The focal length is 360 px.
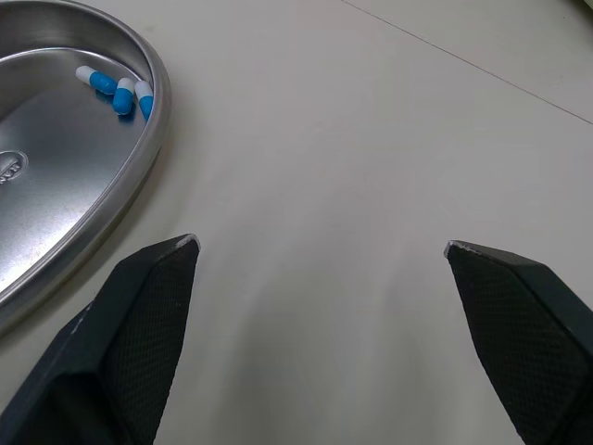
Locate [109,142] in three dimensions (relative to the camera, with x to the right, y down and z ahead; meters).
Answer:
(-0.080, -0.035, 0.153)

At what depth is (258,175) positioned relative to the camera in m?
0.154

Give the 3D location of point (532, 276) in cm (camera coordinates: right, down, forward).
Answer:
(4.7, 1.0, 7.0)

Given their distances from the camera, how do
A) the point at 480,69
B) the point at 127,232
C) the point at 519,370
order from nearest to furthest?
the point at 519,370 → the point at 127,232 → the point at 480,69

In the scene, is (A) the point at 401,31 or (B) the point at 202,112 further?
(A) the point at 401,31

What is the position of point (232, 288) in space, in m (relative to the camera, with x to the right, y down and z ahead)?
(-0.023, 0.023, 0.129)

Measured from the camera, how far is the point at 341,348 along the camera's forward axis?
0.125 m

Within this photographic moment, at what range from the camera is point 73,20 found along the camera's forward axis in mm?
163

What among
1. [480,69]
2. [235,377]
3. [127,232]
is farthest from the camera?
[480,69]

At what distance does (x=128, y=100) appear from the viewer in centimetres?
15.9

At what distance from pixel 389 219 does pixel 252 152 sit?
0.066 m

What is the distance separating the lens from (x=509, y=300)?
0.239 feet

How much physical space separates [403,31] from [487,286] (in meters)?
0.194

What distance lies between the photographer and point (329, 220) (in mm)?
148

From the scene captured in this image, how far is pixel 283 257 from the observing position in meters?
0.138

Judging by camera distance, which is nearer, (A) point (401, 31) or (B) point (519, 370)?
(B) point (519, 370)

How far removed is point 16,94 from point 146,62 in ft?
0.206

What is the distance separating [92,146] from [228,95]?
0.065 metres

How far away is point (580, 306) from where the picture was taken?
2.48 inches

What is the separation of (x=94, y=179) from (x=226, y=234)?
0.059 meters

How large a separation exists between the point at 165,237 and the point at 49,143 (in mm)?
69

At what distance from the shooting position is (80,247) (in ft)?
0.366

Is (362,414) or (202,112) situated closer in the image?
(362,414)
